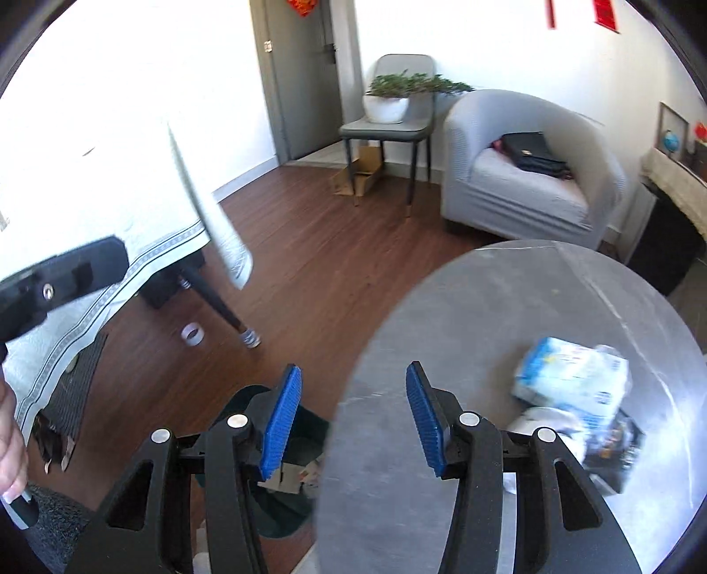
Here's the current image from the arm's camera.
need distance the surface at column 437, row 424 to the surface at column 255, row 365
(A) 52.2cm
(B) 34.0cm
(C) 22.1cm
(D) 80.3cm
D
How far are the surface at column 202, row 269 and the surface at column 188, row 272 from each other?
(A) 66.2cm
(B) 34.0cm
A
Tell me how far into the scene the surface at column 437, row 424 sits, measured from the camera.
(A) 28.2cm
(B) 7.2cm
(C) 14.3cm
B
